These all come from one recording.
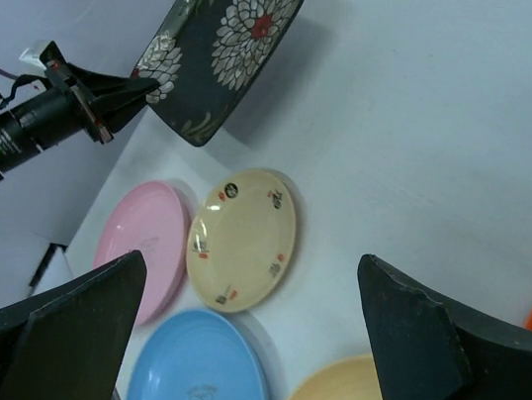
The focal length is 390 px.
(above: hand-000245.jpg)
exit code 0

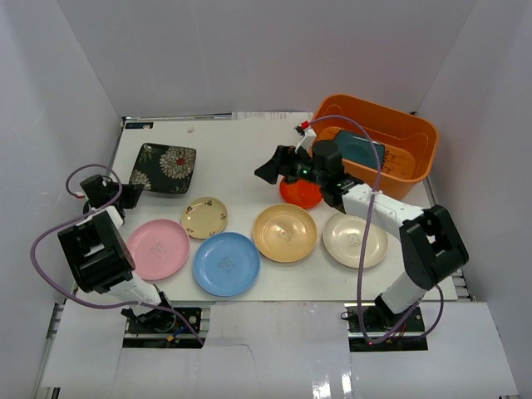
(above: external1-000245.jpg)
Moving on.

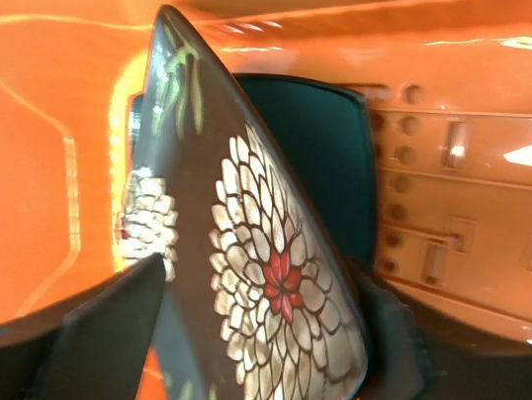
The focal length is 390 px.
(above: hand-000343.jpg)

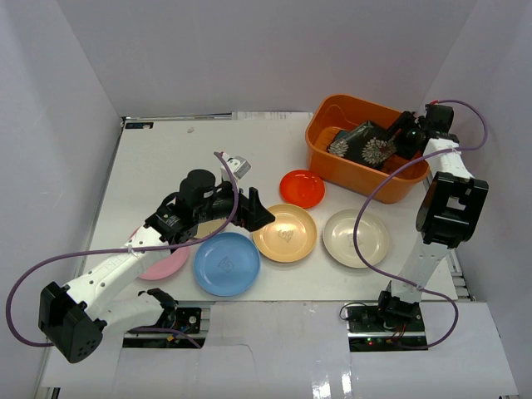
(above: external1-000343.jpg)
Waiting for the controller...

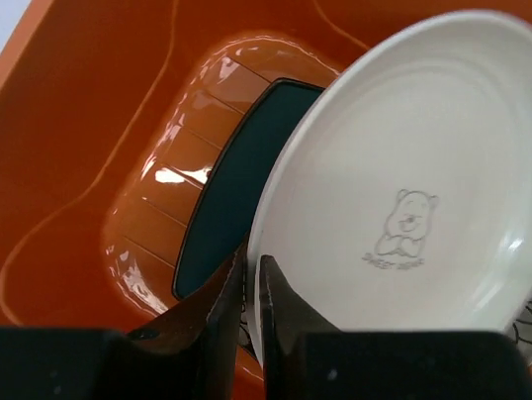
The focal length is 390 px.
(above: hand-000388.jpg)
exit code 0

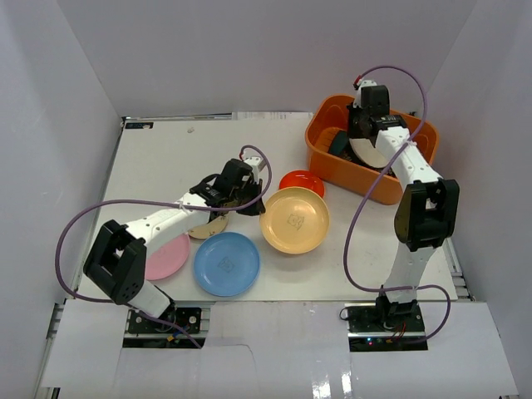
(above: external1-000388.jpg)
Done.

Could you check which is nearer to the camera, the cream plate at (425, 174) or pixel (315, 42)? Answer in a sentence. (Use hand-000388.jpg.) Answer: The cream plate at (425, 174) and pixel (315, 42) differ in depth, and the closer of them is the cream plate at (425, 174).
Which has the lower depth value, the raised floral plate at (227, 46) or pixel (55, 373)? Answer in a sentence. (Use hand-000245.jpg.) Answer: From the camera's viewpoint, the closer of the raised floral plate at (227, 46) and pixel (55, 373) is pixel (55, 373).
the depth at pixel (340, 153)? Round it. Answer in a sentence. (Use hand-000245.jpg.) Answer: The z-distance from the camera to pixel (340, 153) is 0.37 metres.
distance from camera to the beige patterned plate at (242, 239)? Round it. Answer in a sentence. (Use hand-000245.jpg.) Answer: Measured from the camera, the beige patterned plate at (242, 239) is 0.41 metres away.
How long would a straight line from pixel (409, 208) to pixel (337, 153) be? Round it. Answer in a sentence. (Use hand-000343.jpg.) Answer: Measured in 3D, the distance from pixel (409, 208) to pixel (337, 153) is 0.05 metres.
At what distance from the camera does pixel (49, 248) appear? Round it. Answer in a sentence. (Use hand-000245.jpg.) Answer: Along the camera's viewing axis, pixel (49, 248) is 0.71 metres out.
